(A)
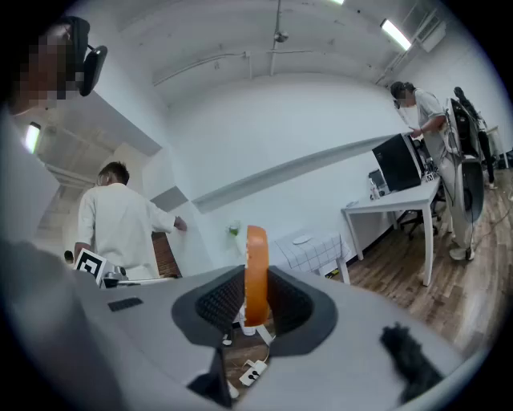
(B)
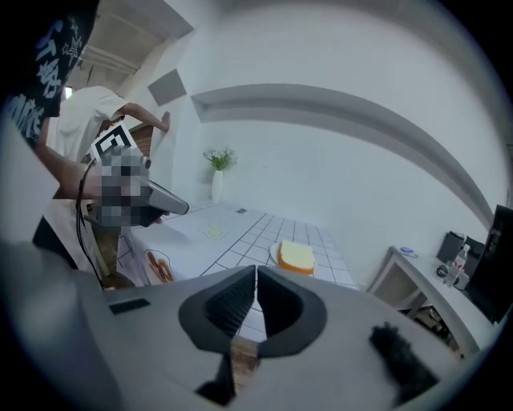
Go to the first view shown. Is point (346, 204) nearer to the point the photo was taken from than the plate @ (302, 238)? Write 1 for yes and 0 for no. 0
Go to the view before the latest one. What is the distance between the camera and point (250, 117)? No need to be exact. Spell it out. four feet
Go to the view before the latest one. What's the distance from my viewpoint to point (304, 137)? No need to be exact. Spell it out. four feet
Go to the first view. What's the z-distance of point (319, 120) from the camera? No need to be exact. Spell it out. four feet
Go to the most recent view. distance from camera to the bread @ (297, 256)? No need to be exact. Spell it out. one foot
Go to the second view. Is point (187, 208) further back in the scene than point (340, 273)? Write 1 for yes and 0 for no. 0
